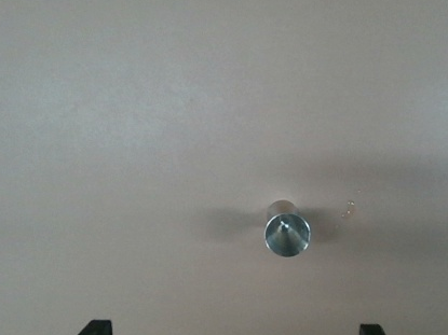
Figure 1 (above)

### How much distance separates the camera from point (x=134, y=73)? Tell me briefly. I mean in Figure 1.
Looks like 55.4 cm.

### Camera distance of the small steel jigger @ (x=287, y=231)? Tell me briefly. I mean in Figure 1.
43.6 cm or so.

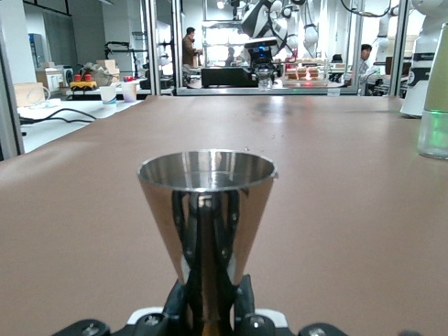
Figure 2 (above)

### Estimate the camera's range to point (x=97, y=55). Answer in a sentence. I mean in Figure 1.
I'd say 55.6 cm.

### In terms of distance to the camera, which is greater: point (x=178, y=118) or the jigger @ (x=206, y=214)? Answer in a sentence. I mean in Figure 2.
I think point (x=178, y=118).

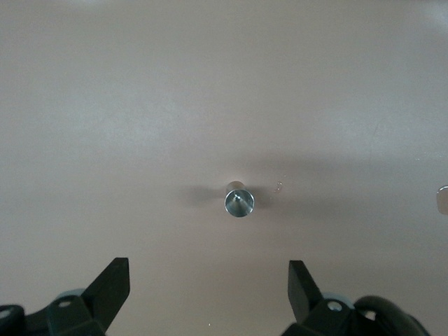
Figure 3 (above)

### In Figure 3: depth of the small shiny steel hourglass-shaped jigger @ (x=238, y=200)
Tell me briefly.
Roughly 44.9 cm.

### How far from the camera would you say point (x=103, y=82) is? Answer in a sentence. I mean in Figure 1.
It's 55.8 cm away.

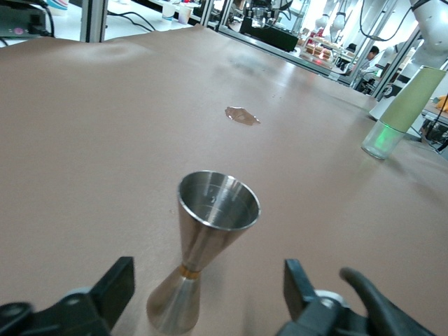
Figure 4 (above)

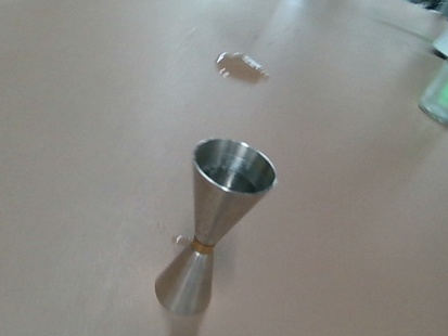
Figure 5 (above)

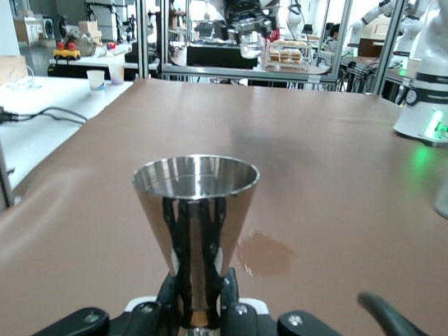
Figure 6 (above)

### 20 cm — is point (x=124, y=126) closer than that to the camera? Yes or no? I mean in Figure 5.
no

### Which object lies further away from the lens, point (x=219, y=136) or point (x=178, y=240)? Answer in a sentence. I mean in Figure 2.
Point (x=219, y=136) is the more distant one.

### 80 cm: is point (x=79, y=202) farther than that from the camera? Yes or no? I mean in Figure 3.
no

